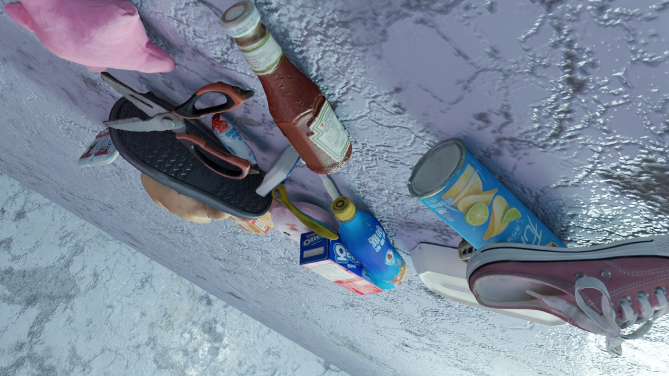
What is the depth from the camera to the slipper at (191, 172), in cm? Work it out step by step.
Opposite edges: (109, 115), (271, 201)
True size across the view: about 27.8 cm
Size in pixels = sqrt((271 - 109)^2 + (201 - 115)^2) = 183 px
Focal length: about 480 px
Depth = focal length * true size / size in pixels = 480 * 27.8 / 183 = 72.9 cm
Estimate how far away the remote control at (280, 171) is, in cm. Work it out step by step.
Opposite edges: (293, 147), (260, 195)
True size across the view: about 8.2 cm
Size in pixels = sqrt((293 - 260)^2 + (195 - 147)^2) = 58 px
Depth = focal length * true size / size in pixels = 480 * 8.2 / 58 = 67.9 cm
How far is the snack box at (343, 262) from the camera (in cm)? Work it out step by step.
Opposite edges: (299, 248), (383, 291)
True size across the view: about 15.8 cm
Size in pixels = sqrt((383 - 299)^2 + (291 - 248)^2) = 94 px
Depth = focal length * true size / size in pixels = 480 * 15.8 / 94 = 80.7 cm
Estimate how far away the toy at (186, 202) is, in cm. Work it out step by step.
Opposite edges: (140, 176), (226, 218)
True size across the view: about 17.4 cm
Size in pixels = sqrt((226 - 140)^2 + (218 - 176)^2) = 96 px
Depth = focal length * true size / size in pixels = 480 * 17.4 / 96 = 87.0 cm
